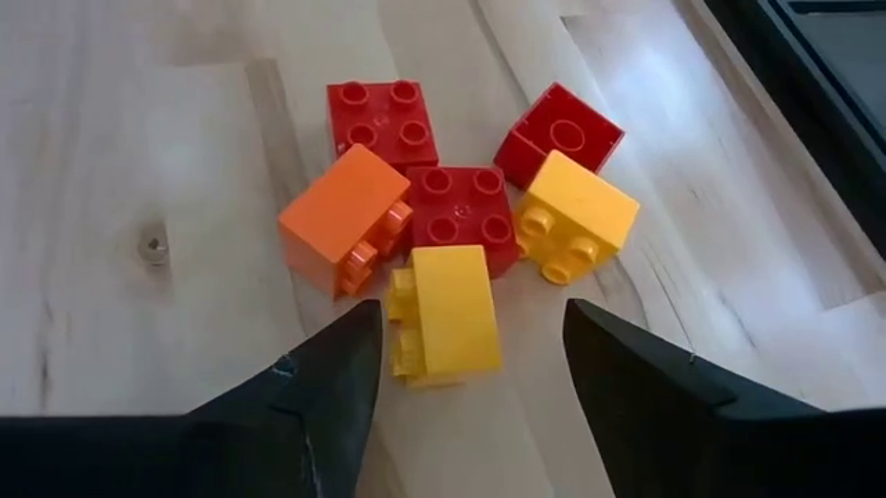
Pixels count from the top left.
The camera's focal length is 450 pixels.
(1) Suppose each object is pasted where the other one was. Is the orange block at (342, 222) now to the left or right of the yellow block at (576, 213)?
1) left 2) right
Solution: 2)
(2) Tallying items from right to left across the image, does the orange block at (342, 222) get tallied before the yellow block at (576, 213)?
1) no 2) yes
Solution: 1)
